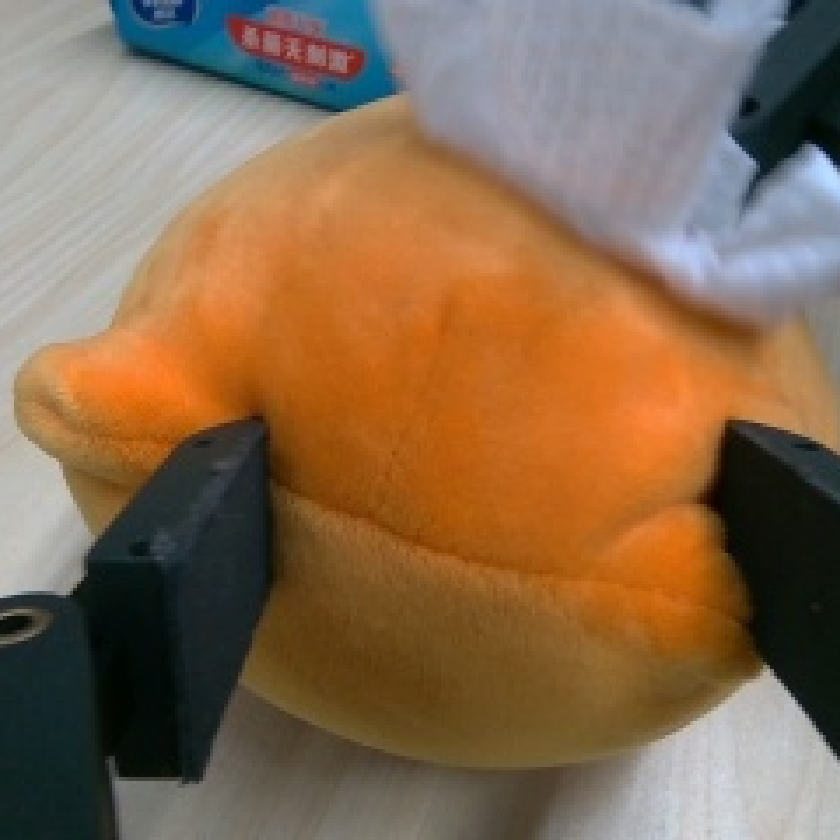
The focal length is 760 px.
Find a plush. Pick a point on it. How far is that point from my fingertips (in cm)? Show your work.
Where the fingertips would meet: at (491, 470), depth ≈ 11.4 cm
Plush: at (491, 390), depth ≈ 8.5 cm
Ahead = object depth - fingertip depth = 8.5 - 11.4 = -2.9 cm
Right of the fingertips ≈ -0.2 cm
Down from the fingertips ≈ -1.1 cm
Distance = √(ahead² + right² + down²) = √((-2.9)² + (-0.2)² + (-1.1)²) = 3.1 cm
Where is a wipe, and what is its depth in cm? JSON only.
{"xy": [579, 92], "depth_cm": 9.8}
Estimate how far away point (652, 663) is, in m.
0.086
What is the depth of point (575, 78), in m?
0.098
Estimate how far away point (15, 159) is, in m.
0.273
